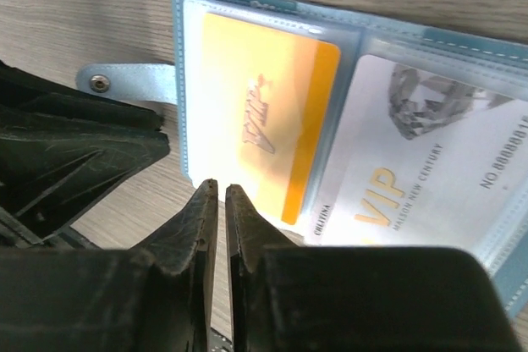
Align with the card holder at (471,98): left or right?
right
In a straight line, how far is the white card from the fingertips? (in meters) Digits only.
0.081
